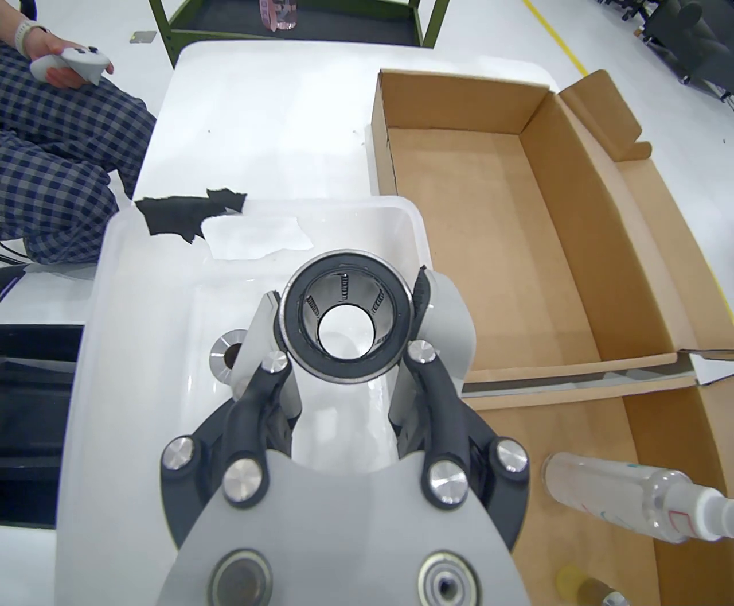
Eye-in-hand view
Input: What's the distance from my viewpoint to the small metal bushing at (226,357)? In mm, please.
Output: Around 183mm.
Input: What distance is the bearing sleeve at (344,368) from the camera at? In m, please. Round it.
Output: Around 0.10m.
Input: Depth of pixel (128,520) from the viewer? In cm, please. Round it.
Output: Around 15cm.
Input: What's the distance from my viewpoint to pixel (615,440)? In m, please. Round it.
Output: Around 0.22m.
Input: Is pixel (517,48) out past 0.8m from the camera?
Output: Yes.
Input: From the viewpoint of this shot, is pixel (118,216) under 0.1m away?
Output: No.
